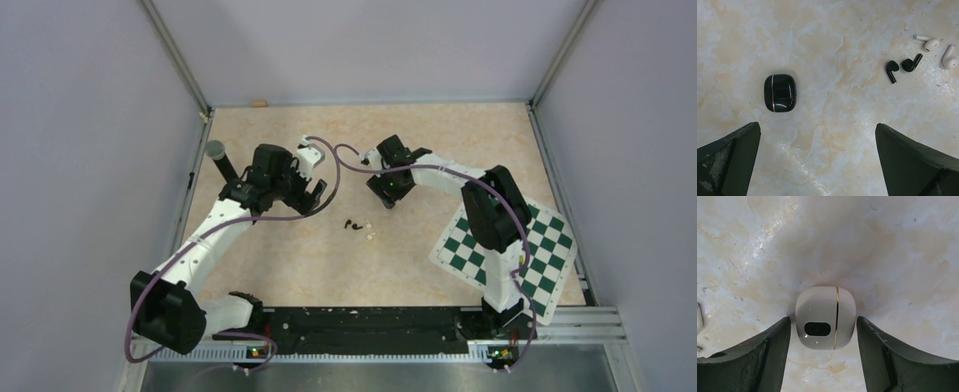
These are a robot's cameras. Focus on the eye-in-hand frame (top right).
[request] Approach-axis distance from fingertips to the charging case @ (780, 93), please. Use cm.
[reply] 11
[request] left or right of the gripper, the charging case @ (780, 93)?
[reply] left
